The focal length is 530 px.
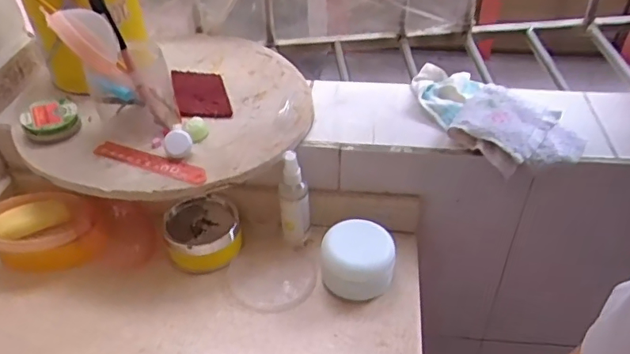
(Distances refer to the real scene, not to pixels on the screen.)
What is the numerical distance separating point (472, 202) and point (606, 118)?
0.801 ft

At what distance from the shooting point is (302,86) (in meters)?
0.763

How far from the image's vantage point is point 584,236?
2.463ft

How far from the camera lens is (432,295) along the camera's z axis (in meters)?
0.857

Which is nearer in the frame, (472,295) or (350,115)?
(350,115)

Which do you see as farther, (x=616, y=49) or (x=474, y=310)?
(x=616, y=49)

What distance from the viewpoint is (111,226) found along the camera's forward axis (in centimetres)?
70.5

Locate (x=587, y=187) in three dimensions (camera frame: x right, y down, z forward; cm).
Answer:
(35.6, 1.4, 68.6)

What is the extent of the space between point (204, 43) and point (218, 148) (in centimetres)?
28.4

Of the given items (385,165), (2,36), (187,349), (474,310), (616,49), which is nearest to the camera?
(187,349)

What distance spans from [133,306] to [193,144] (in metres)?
0.217

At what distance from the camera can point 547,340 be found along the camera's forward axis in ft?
2.924

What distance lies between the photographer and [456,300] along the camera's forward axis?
2.815 ft

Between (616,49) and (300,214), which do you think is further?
(616,49)

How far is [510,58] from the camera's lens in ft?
3.366

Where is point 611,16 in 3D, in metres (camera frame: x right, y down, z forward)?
(0.551, -0.300, 0.979)

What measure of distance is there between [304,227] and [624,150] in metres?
0.484

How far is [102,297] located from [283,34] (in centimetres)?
53.3

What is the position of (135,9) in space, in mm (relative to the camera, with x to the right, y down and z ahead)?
(-258, -241, 757)

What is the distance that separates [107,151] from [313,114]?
26.9cm

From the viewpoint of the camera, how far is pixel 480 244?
774 mm

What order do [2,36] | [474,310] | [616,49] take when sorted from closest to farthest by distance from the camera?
[2,36]
[474,310]
[616,49]

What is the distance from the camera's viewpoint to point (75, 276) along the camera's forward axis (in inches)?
26.70
